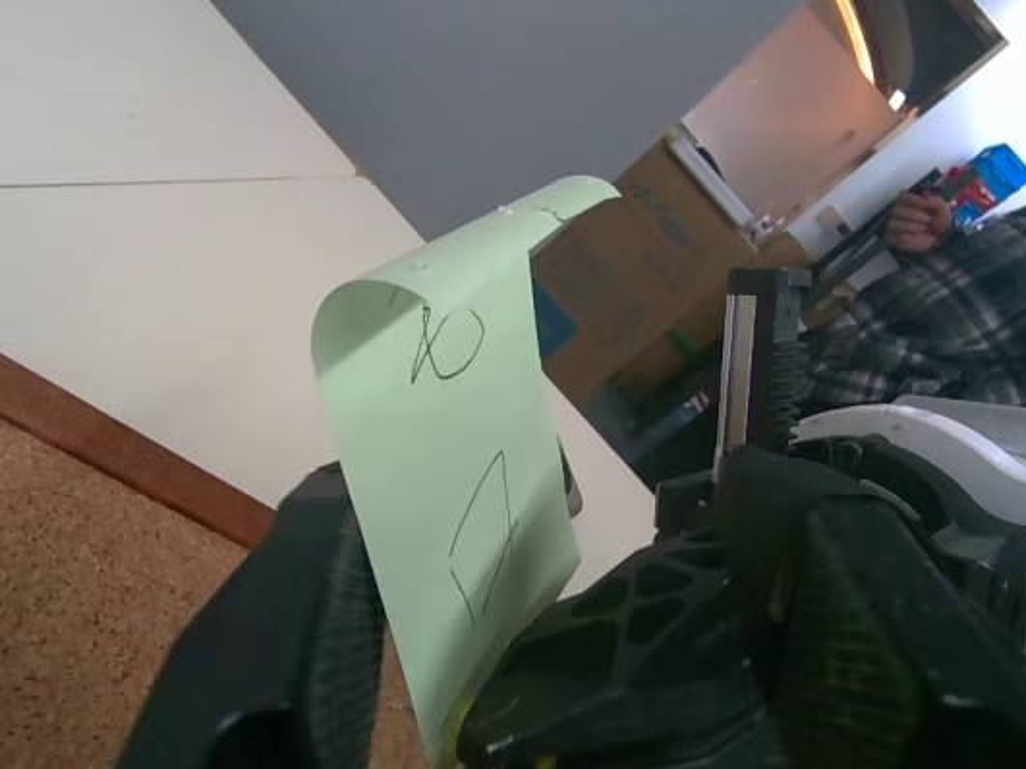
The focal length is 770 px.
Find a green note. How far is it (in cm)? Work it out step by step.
Position in the image: (455, 518)
Edge pixels: (418, 720), (468, 224)
Size in the image = sqrt((468 - 418)**2 + (720 - 224)**2) = 499 px
True size ~ 5.8 cm
Distance = focal length * true size / size in the image = 770 * 5.8 / 499 = 8.9 cm
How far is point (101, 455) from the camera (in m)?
0.200
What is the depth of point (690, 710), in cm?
9.0
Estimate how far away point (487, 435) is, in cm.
9.8
